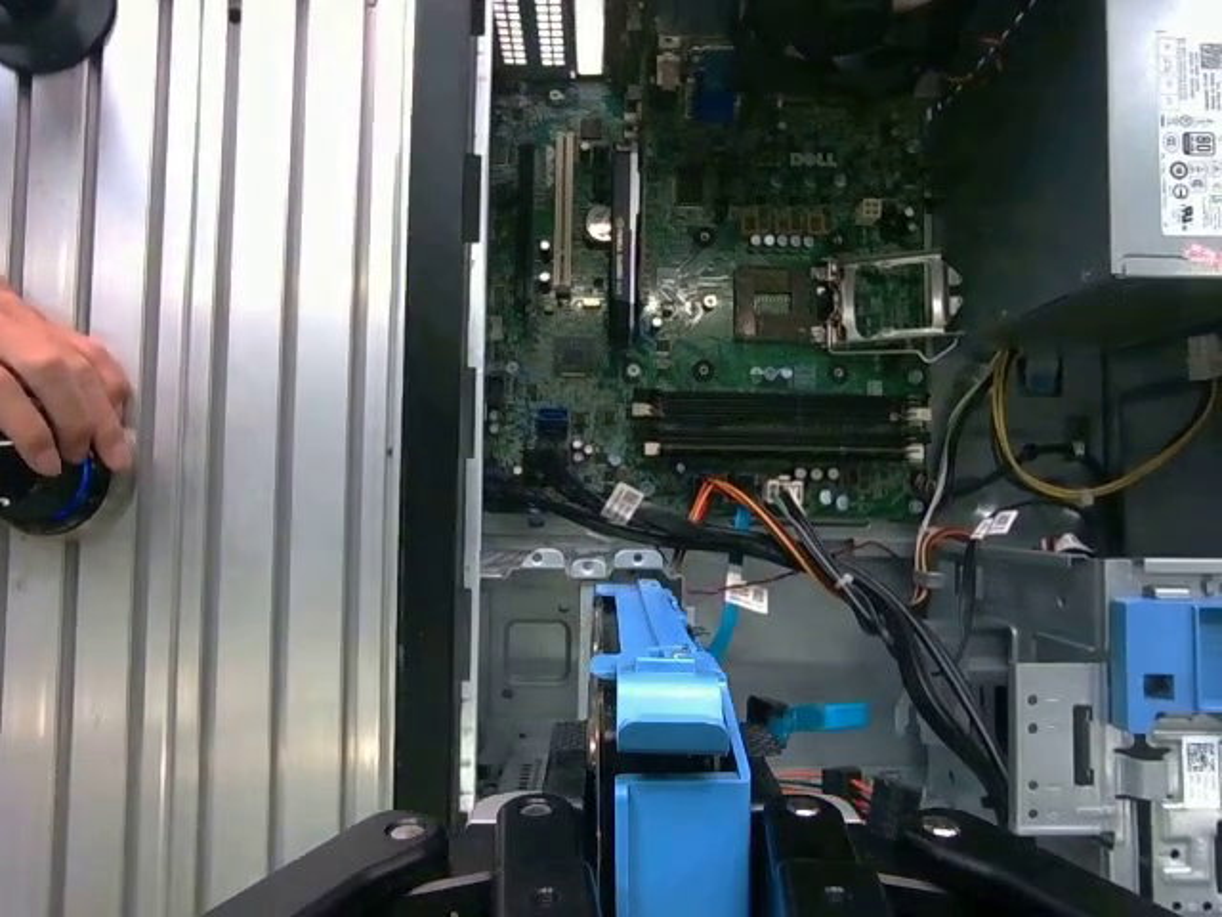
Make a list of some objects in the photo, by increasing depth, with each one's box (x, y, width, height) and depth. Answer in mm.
metal power supply: [928, 0, 294, 342]; 300 mm
black cable bundle: [781, 493, 227, 330]; 330 mm
black cable bundle: [487, 476, 305, 91]; 356 mm
yellow cable: [991, 353, 229, 151]; 370 mm
green motherboard: [485, 48, 443, 474]; 416 mm

